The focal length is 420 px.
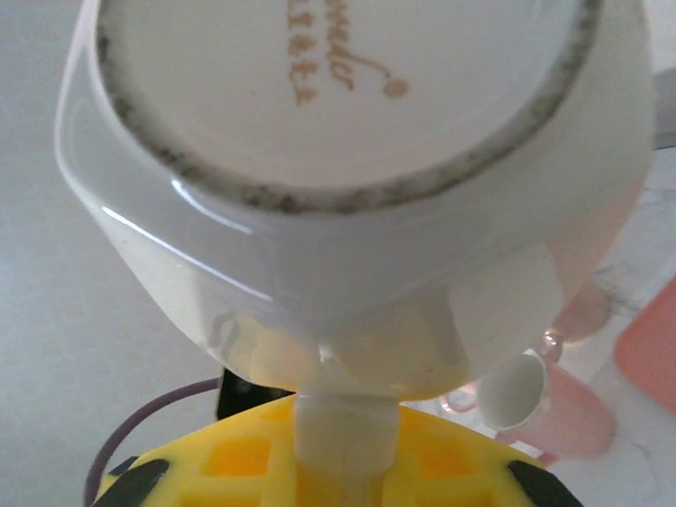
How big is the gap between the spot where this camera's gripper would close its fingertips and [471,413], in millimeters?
529

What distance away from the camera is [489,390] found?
41.4 cm

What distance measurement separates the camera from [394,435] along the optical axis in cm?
6.6

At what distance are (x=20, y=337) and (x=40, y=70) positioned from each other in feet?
1.272

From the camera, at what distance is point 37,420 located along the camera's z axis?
0.633 m

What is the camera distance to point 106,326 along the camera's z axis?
0.640 metres

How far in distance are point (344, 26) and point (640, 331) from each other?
48.5 cm

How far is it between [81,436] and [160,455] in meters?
0.741

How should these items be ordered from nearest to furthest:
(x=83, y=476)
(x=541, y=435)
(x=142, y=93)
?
(x=142, y=93) → (x=541, y=435) → (x=83, y=476)

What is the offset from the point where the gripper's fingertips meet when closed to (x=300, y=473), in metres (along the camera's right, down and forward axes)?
(-0.006, -0.003, -0.029)

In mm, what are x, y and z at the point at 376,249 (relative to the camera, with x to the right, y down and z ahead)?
(5, -1, 55)

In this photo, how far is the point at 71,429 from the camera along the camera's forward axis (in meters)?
0.646

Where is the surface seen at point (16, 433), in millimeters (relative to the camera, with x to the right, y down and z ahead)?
(-489, 269, 627)

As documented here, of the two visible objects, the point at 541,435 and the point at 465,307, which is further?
the point at 541,435

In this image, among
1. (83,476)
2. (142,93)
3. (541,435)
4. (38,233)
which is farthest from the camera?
(83,476)

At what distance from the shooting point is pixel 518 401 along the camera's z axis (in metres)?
0.384

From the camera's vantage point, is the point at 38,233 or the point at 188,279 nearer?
the point at 188,279

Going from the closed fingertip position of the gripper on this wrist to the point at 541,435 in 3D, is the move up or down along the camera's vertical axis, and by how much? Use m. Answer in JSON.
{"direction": "down", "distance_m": 0.124}

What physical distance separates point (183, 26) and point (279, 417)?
68 mm

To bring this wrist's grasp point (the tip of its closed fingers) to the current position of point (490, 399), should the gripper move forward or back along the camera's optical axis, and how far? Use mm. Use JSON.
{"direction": "forward", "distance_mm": 314}

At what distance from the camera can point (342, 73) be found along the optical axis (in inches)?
2.34

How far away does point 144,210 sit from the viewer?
0.058 m

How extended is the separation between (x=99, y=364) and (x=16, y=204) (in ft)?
0.871

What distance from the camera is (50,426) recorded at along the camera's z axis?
63.8cm

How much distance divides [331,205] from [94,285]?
68.5cm

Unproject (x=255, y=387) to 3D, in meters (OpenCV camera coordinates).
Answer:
(-0.043, 0.068, 0.217)

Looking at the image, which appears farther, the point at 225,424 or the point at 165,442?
the point at 165,442
